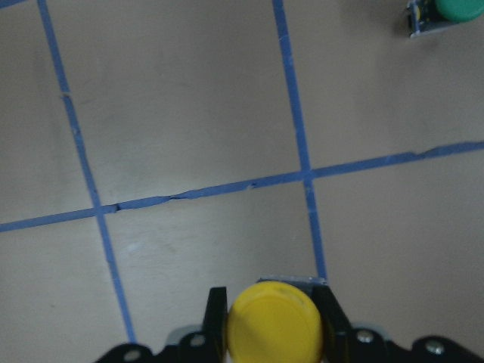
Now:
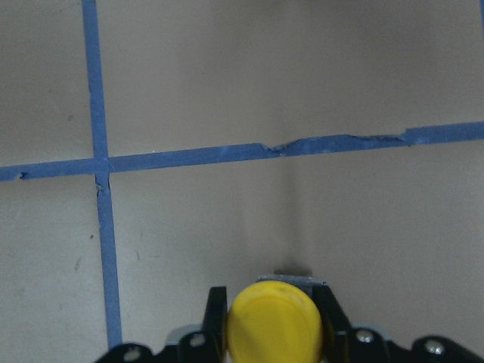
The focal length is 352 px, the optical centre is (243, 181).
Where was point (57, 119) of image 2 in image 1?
[273, 148]
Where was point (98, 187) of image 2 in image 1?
[306, 189]
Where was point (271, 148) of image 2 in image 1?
[419, 154]
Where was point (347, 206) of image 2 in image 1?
[466, 184]
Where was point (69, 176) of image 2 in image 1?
[285, 183]
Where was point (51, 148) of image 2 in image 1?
[270, 167]
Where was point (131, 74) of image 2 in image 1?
[322, 115]
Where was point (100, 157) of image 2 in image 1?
[305, 170]
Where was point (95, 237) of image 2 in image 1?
[306, 218]
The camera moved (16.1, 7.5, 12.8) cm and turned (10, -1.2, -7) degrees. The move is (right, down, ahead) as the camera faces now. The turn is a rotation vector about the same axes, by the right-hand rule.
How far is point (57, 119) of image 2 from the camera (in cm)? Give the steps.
In image 1: (273, 148)
Lens distortion: small
With the camera's turn undone = (273, 148) rotated by (-10, 1.2, 7) degrees = (280, 214)
Disparity in x = 280 − 57 = 223 px
Pixels from centre = 280 − 243 = 37 px
Depth = (focal length × move right − pixels from centre × move ahead) ÷ disparity = (352 × 16.1 − 37 × 12.8) ÷ 223 = (5667.2 − 473.6) ÷ 223 = 5193.6 ÷ 223 = 23.3 cm
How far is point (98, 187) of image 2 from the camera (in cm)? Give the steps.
In image 1: (306, 189)
Lens distortion: small
With the camera's turn undone = (306, 189) rotated by (-10, 1.2, 7) degrees = (310, 260)
Disparity in x = 310 − 98 = 212 px
Pixels from centre = 310 − 243 = 67 px
Depth = (focal length × move right − pixels from centre × move ahead) ÷ disparity = (352 × 16.1 − 67 × 12.8) ÷ 212 = (5667.2 − 857.6) ÷ 212 = 4809.6 ÷ 212 = 22.7 cm
